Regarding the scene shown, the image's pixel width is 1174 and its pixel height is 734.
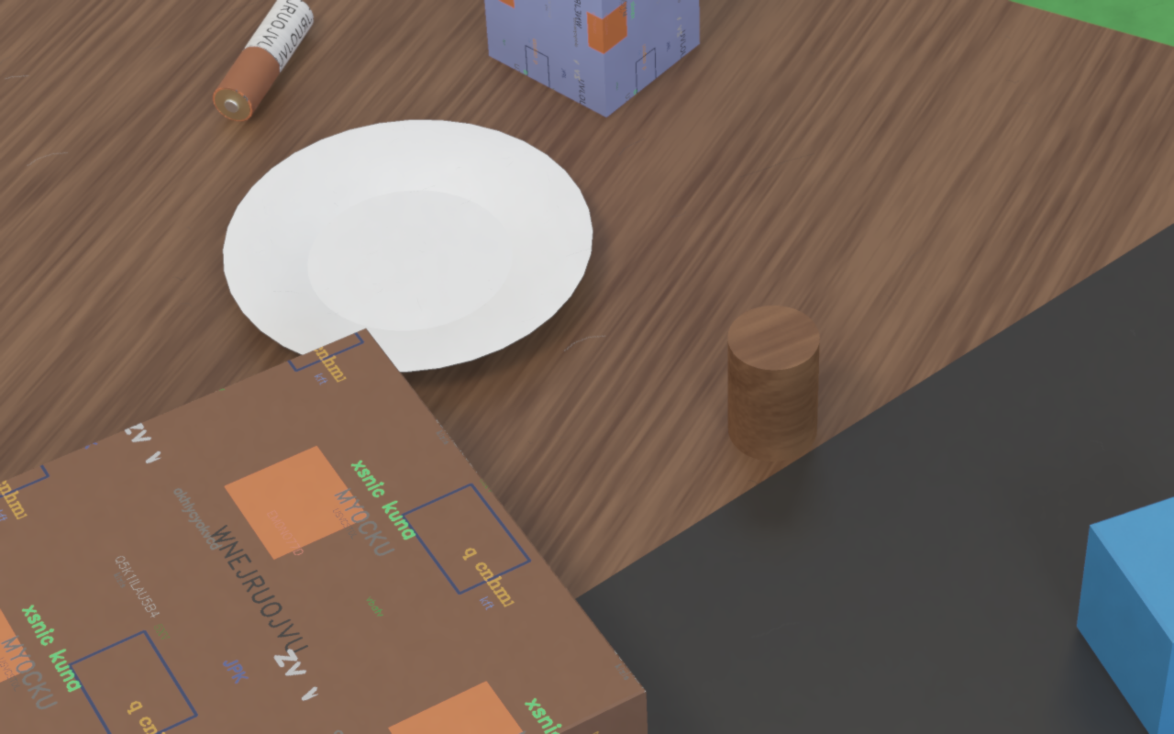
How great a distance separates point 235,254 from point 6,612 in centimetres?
22.6

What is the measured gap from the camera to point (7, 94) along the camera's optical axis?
48.79 inches

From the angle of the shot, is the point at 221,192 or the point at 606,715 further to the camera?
the point at 221,192

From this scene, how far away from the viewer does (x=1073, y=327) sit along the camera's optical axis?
111.4 centimetres

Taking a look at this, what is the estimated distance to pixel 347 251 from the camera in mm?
1155

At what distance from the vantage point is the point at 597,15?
117.6 centimetres

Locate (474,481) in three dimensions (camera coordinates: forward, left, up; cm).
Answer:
(99.6, 3.9, -4.0)

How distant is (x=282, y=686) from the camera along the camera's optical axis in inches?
36.84

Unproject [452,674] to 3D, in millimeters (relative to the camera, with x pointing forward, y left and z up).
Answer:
(937, 44, -100)

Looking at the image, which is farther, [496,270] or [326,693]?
[496,270]

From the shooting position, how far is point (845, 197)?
1.172 m

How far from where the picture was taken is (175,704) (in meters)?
0.932

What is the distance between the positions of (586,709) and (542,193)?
0.300 m

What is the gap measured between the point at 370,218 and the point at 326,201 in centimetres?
1.9

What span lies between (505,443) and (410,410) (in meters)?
0.070

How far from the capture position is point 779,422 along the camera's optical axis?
1056mm

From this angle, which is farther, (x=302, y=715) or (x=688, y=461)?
(x=688, y=461)
